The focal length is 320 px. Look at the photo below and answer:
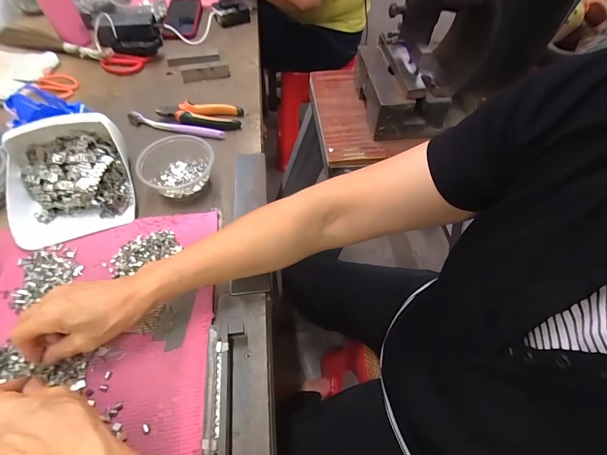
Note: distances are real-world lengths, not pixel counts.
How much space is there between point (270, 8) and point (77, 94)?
1.835ft

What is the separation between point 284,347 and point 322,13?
105.0 centimetres

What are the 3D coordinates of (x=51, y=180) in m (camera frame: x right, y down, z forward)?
(-0.347, -0.065, 0.443)

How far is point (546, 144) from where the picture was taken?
0.222 metres

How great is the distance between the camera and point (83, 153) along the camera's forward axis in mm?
450

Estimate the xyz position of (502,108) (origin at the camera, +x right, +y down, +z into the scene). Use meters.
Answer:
(0.157, -0.094, 0.254)

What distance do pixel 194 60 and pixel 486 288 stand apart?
0.709 metres

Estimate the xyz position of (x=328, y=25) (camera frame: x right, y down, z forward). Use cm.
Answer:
(7.8, -63.8, 101.6)

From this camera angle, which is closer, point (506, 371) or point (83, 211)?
point (506, 371)

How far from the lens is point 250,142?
562 millimetres

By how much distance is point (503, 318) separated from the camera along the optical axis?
9.65 inches

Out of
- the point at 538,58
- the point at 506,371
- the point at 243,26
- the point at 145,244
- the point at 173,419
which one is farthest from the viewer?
the point at 243,26

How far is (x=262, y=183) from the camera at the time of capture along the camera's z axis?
0.514 meters

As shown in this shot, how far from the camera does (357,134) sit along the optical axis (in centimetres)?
62.6

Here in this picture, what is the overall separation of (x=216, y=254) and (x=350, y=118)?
443 mm

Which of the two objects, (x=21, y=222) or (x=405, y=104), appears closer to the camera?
(x=21, y=222)

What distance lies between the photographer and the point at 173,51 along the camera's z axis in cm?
71.1

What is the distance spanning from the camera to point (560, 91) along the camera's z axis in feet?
0.729

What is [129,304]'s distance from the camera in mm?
314

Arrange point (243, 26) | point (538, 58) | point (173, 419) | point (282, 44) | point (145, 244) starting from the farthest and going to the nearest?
1. point (282, 44)
2. point (243, 26)
3. point (538, 58)
4. point (145, 244)
5. point (173, 419)

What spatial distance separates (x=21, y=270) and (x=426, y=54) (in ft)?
2.190

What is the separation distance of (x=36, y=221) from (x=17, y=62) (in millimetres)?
442

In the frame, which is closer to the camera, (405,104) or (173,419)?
(173,419)
